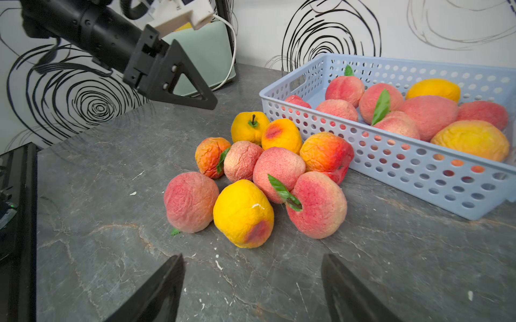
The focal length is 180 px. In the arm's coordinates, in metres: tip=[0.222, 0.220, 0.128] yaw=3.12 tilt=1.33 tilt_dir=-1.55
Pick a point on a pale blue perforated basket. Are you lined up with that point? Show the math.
Pale blue perforated basket: at (466, 183)
Going straight down, the gripper lands at: (272, 319)
Offset right in the picture ~ 0.216 m
Offset up in the picture ~ 0.092 m
Picture right, in the arm's axes = (cos(yaw), sin(yaw)) = (cos(3.12), sin(3.12)) = (-1.000, 0.022)
Picture up, in the arm's axes = (-sin(yaw), cos(yaw)) = (-0.022, -1.000)
Move = offset right * picture right + offset up * picture up = 0.216 * (-1.000, 0.022) + 0.092 * (-0.022, -1.000) = (-0.218, -0.087) m
Goal = tip + move = (0.222, 0.220) + (-0.218, -0.087) = (0.004, 0.133) m
Length of the move = sqrt((-0.218)**2 + (-0.087)**2) = 0.235 m
Lined up (within 0.02 m)? 0.235 >= 0.02, so no
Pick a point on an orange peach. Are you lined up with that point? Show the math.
Orange peach: at (326, 153)
Going straight down, the gripper lands at: (272, 319)
Offset right in the picture ~ 0.085 m
Offset up in the picture ~ 0.142 m
Picture right, in the arm's axes = (cos(yaw), sin(yaw)) = (cos(3.12), sin(3.12)) = (-1.000, 0.022)
Picture up, in the arm's axes = (-sin(yaw), cos(yaw)) = (-0.022, -1.000)
Move = offset right * picture right + offset up * picture up = 0.085 * (-1.000, 0.022) + 0.142 * (-0.022, -1.000) = (-0.088, -0.140) m
Goal = tip + move = (0.222, 0.220) + (-0.088, -0.140) = (0.134, 0.080) m
Length of the move = sqrt((-0.088)**2 + (-0.140)**2) = 0.165 m
Lined up (within 0.02 m)? 0.165 >= 0.02, so no
